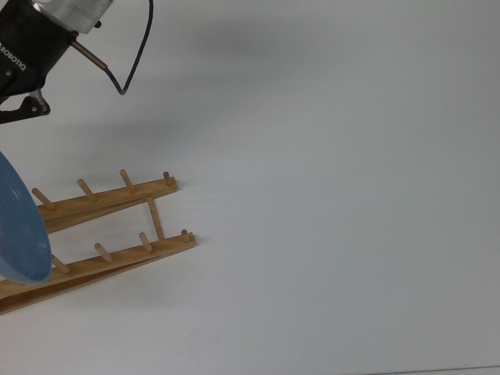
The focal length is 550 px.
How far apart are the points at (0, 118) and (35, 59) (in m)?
0.080
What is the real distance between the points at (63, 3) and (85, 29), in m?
0.041
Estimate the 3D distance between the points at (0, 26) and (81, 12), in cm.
8.2
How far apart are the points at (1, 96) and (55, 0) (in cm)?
12.8
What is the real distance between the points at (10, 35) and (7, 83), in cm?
5.4
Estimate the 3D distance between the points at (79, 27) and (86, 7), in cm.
2.4
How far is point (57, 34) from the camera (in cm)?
56.7
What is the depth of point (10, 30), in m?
0.554
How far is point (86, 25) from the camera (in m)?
0.577
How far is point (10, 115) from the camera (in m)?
0.591
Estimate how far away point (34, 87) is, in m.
0.589
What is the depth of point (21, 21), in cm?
55.2
